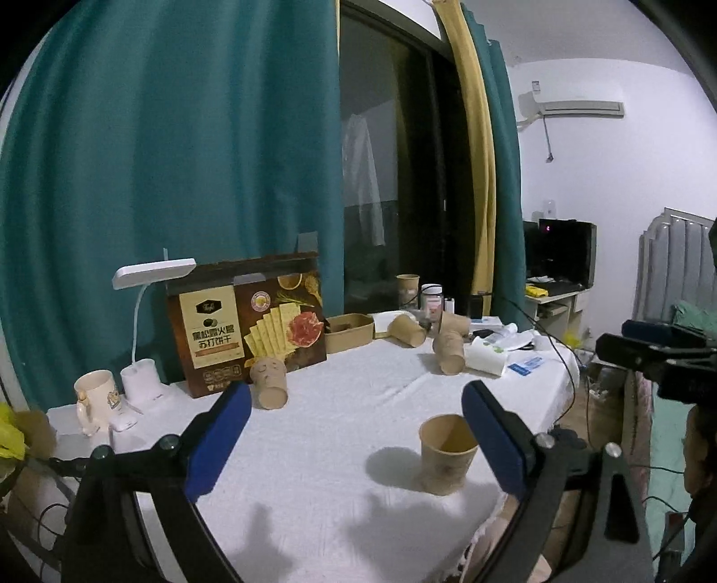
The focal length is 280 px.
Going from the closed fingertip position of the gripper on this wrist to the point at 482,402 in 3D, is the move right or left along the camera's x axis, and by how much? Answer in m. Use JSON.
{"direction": "right", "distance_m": 0.049}

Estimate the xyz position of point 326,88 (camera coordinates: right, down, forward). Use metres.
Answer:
(-0.073, -0.546, 0.530)

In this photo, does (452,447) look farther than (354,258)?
No

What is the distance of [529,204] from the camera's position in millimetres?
1817

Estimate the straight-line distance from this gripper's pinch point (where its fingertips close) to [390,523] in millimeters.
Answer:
230

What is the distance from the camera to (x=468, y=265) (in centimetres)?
120.6

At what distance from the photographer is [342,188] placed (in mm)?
659

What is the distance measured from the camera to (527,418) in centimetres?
37.0

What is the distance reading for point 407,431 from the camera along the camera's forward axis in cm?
39.1

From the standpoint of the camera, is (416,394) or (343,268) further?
(343,268)

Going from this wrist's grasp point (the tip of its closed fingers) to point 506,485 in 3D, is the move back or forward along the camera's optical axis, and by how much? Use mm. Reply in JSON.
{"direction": "back", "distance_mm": 67}

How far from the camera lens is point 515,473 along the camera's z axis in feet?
0.198

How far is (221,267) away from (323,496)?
41.8cm

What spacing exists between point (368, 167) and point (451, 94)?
2.218 ft

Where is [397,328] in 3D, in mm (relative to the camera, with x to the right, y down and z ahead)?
(110, 59, 713)

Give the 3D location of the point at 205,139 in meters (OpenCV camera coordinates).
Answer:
(-0.330, -0.366, 0.458)

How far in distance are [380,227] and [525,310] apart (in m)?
0.927

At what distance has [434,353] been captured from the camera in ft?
2.125

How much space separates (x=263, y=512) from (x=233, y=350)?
337 mm

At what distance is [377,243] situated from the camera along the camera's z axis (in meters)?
1.579

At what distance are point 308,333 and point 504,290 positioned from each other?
98.1cm

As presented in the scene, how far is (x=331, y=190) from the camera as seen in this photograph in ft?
2.099

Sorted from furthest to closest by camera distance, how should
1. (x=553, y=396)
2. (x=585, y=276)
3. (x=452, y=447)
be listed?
1. (x=585, y=276)
2. (x=553, y=396)
3. (x=452, y=447)

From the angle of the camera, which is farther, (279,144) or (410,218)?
(410,218)

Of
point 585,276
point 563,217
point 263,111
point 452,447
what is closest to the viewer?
point 452,447

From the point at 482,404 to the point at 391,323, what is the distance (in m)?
0.639

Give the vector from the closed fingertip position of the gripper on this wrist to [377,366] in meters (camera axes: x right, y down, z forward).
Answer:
(0.050, 0.101, 0.478)
